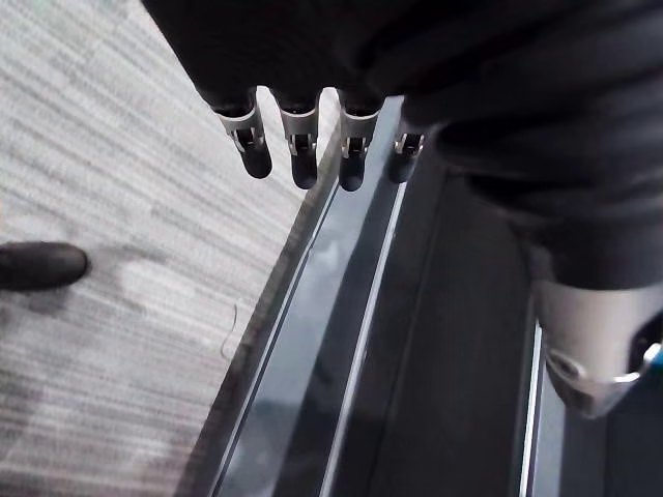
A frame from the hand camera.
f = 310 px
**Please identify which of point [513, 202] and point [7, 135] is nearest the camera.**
Point [513, 202].

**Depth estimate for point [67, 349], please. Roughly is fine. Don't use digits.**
Four hundred fifty-two millimetres.

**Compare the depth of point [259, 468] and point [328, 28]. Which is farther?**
Point [259, 468].

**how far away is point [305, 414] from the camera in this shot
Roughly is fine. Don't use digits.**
Five hundred five millimetres.

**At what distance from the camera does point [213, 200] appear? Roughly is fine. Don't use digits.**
Five hundred eighty-three millimetres.

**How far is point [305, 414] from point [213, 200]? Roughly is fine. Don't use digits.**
Four hundred eight millimetres.

